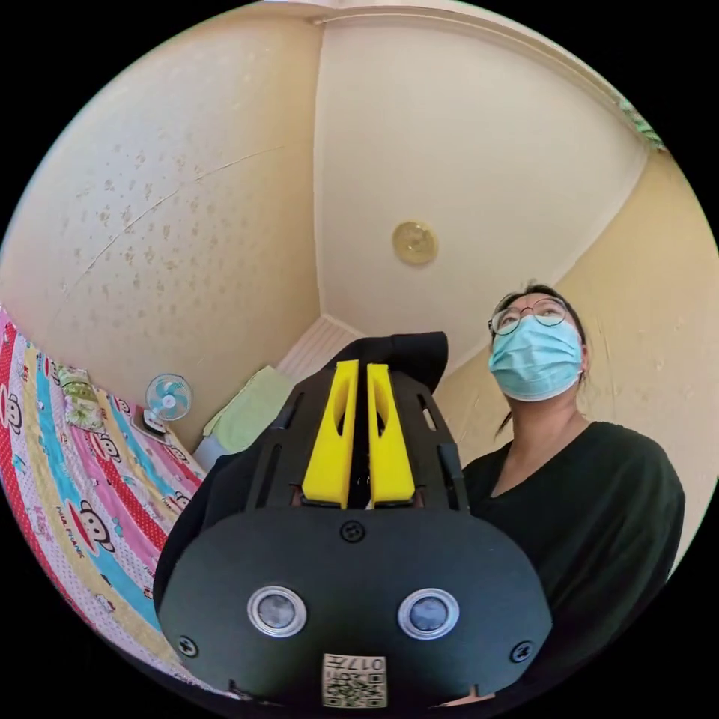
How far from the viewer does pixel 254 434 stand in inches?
88.75
